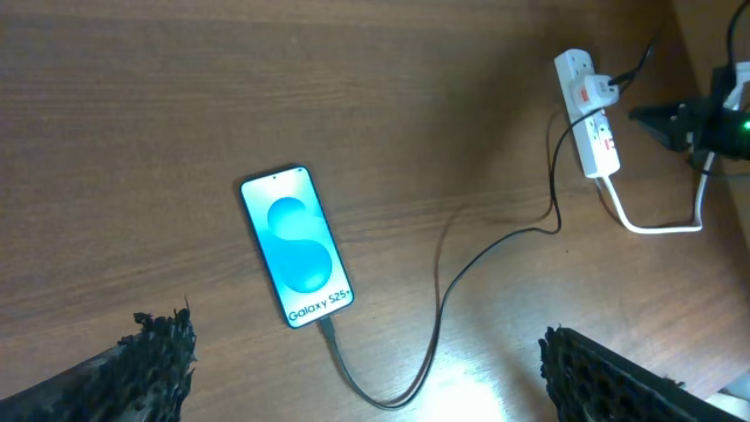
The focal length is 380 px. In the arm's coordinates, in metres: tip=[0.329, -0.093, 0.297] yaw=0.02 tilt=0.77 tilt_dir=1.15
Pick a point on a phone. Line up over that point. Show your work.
Phone: at (279, 195)
Going straight down, the gripper lands at: (254, 308)
Gap right in the image ≈ 0.016 m
Gap up in the image ≈ 0.116 m
Image right, in the arm's axes = (cos(yaw), sin(yaw)) = (cos(0.02), sin(0.02)) = (1.000, 0.020)
Image up, in the arm's axes = (-sin(yaw), cos(yaw)) = (-0.020, 1.000)
Move = gap right × image right + gap up × image up = 0.016 × (1.000, 0.020) + 0.116 × (-0.020, 1.000) = (0.014, 0.116) m
Goal = tip + move = (0.329, -0.093) + (0.014, 0.116) = (0.343, 0.023) m
Distance to move = √(0.014² + 0.116²) = 0.117 m
Already lined up (within 0.02 m)? 0.117 ≥ 0.02, so no
